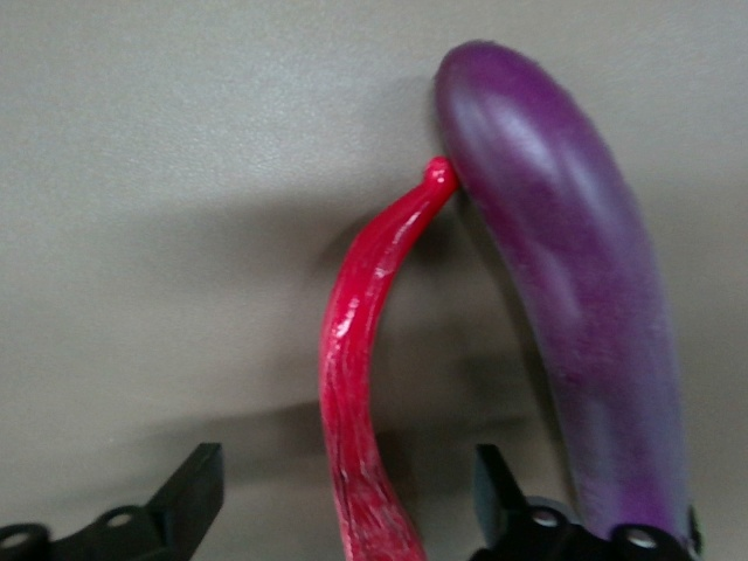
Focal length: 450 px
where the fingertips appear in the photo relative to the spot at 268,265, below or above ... below
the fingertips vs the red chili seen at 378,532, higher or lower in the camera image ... higher
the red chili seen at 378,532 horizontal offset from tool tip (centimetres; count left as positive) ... -1
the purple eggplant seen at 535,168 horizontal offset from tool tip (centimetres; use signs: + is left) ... -5
